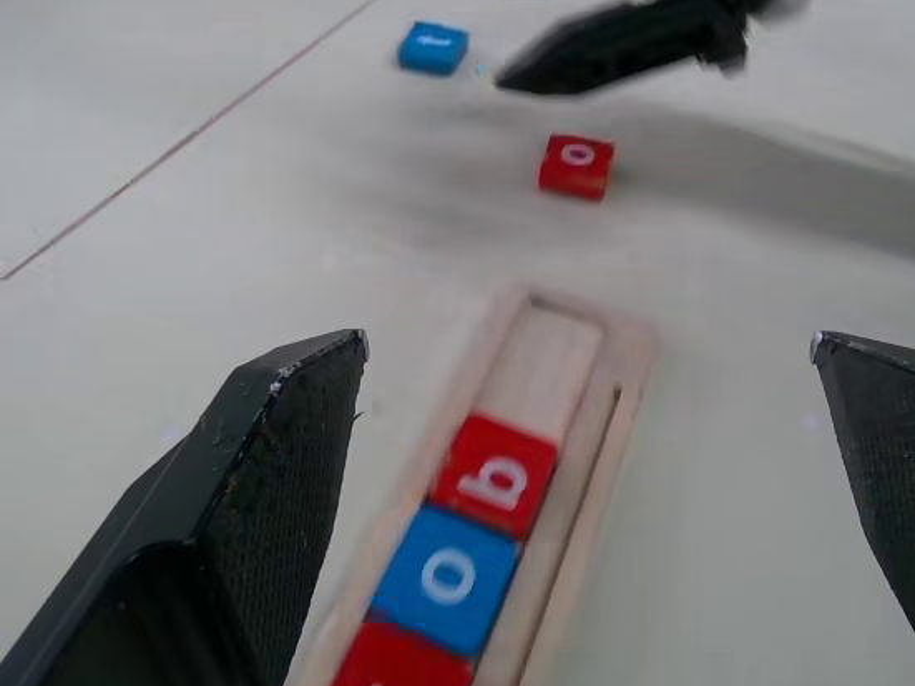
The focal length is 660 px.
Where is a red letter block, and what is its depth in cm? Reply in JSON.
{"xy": [577, 161], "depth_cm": 28.3}
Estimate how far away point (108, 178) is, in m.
0.268
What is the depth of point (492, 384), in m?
0.223
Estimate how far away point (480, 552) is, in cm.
18.1
